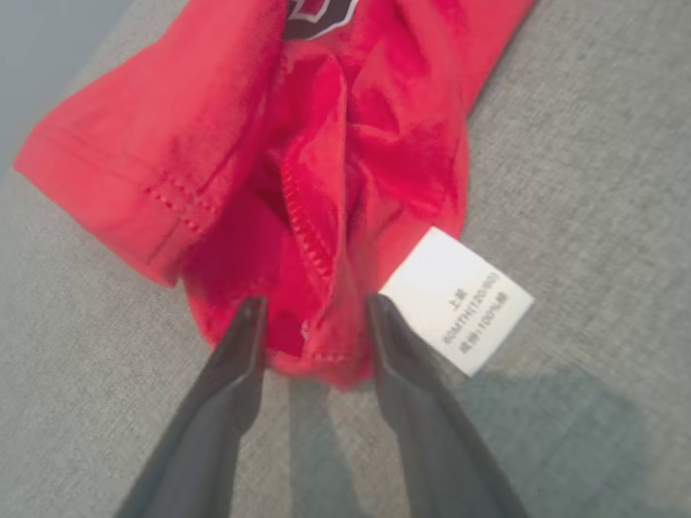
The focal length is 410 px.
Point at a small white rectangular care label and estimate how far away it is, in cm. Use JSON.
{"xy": [463, 305], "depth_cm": 10.1}
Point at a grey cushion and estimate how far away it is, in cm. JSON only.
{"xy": [659, 401], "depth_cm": 8.8}
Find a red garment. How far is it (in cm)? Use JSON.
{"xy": [215, 137], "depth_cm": 9.5}
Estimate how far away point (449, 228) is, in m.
0.11
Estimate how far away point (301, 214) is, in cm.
10.5
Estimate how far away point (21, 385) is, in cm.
16.1
